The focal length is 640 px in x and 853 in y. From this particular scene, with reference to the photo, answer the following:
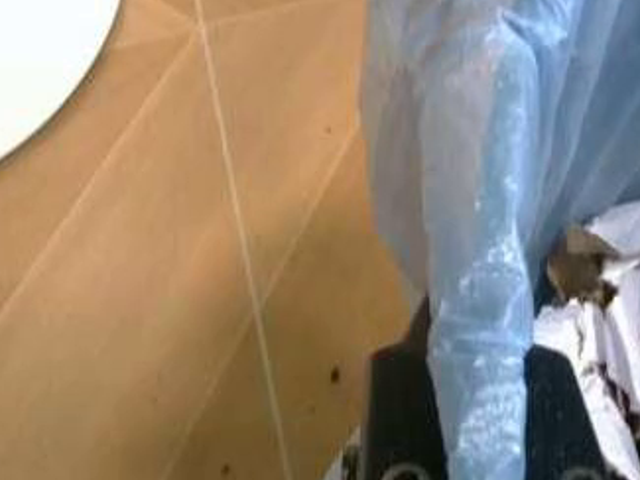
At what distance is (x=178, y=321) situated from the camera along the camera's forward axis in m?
0.442

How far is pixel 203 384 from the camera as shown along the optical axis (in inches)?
16.69

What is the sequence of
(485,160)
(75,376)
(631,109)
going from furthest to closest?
(75,376) → (631,109) → (485,160)

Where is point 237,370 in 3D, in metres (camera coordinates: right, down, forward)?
(-0.053, 0.066, 0.427)

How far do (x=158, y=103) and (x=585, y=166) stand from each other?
38.9cm

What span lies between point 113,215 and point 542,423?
0.414m

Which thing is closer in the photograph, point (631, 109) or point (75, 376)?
point (631, 109)

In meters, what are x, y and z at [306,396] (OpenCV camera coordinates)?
(-0.008, 0.078, 0.418)

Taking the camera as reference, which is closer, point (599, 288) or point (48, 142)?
point (599, 288)

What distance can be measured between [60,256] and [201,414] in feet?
0.440

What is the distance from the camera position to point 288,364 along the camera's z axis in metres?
0.427

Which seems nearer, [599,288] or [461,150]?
[461,150]

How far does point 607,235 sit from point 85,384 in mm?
343

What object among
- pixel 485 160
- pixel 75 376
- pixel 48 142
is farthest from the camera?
pixel 48 142

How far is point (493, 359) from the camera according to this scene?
90 millimetres

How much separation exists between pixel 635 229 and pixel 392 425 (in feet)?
0.396

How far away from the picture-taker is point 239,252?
46.1 cm

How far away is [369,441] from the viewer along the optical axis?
112mm

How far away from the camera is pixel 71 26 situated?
1.595 feet

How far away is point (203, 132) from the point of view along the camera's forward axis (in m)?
0.502

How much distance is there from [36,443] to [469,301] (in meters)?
0.387

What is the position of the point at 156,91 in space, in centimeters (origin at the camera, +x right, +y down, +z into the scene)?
(-12.2, -8.3, 51.8)

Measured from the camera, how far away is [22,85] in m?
0.469
